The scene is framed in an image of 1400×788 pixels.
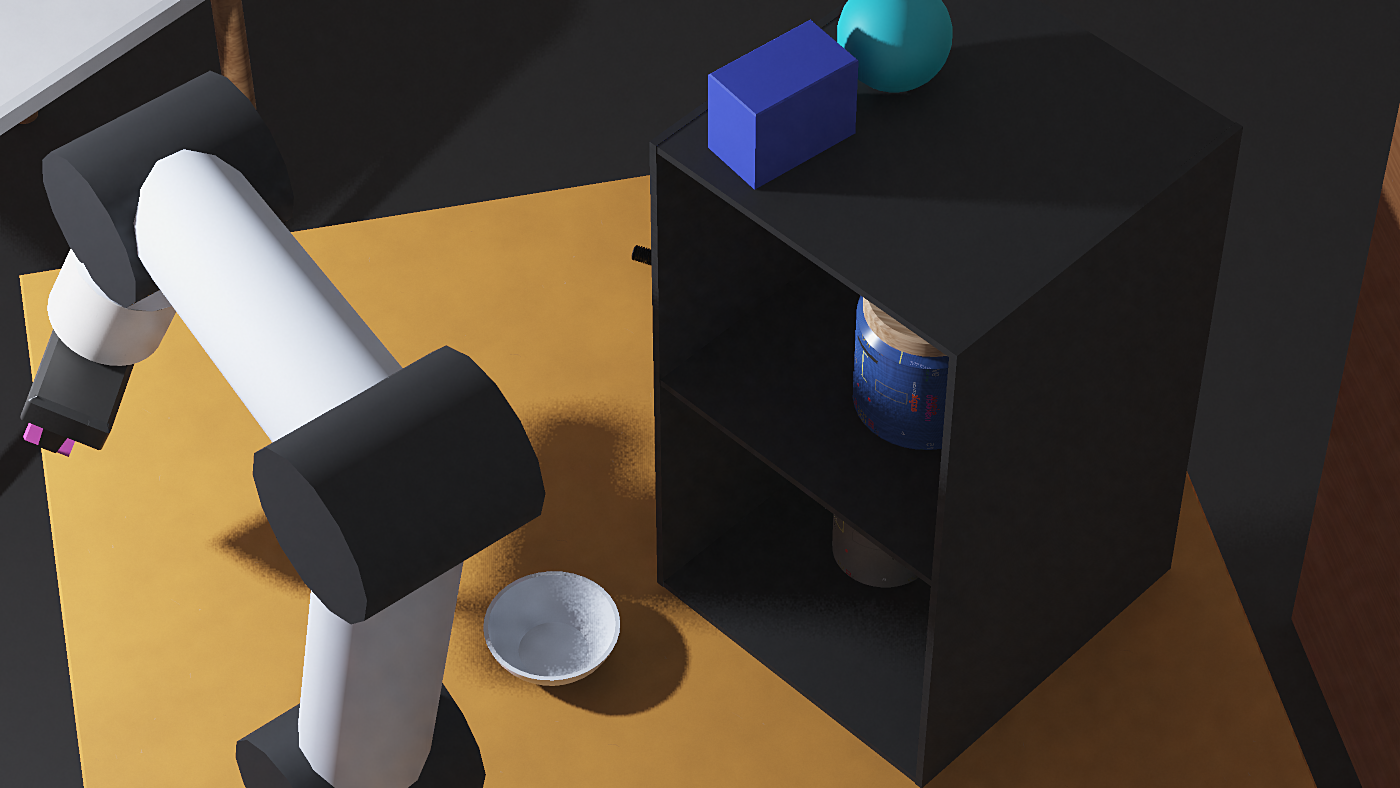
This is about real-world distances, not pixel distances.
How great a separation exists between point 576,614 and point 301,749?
305 mm

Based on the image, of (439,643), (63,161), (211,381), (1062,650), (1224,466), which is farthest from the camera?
(1224,466)

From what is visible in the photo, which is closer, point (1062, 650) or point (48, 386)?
point (48, 386)

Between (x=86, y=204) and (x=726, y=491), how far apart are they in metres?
0.497

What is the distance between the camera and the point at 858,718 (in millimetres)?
2208

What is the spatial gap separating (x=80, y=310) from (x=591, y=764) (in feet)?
1.420

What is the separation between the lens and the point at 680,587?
227.8 cm

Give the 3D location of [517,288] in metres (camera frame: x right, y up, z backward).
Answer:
(-0.131, 0.076, -2.463)

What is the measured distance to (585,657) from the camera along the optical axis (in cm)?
224.2

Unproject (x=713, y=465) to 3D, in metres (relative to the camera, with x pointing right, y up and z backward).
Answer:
(0.009, -0.047, -2.243)

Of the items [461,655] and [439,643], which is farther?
[461,655]

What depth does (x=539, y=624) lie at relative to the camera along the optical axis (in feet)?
7.413

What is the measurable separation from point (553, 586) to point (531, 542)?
0.061 metres

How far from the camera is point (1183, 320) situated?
2.076 metres

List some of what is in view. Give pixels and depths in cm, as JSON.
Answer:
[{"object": "ball", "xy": [896, 41], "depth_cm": 195.5}]

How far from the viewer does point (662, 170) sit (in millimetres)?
1994

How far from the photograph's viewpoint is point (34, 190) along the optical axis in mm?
3544

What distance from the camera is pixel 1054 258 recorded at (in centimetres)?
191.6
